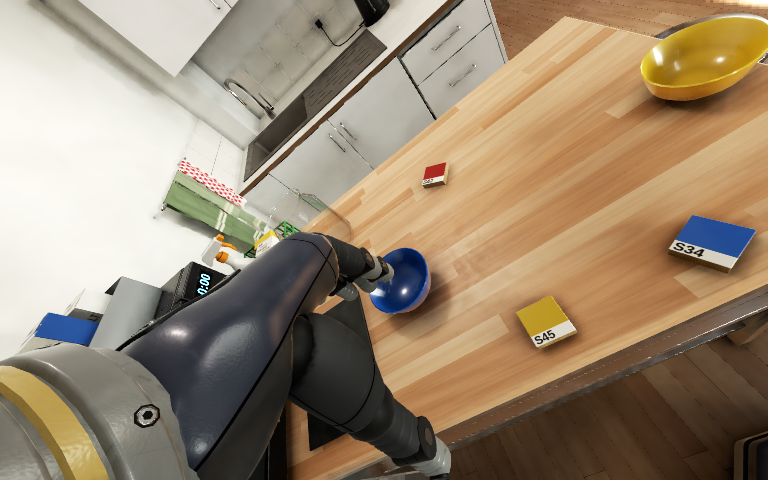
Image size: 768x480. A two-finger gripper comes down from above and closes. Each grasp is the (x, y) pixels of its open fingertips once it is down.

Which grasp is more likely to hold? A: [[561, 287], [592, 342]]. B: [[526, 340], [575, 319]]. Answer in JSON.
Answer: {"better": "B", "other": "misses"}

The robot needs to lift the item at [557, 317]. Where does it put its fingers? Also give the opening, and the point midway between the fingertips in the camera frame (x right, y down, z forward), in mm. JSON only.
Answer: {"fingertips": [[521, 334], [571, 311]], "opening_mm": 81, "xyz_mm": [254, 131, 454]}

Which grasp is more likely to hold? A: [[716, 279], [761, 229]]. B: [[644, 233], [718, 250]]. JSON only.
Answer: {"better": "A", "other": "finger_hits_object"}

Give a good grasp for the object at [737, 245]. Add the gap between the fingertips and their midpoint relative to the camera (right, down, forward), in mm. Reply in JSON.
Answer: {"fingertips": [[691, 269], [724, 220]], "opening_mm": 82, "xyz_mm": [435, 7, 388]}

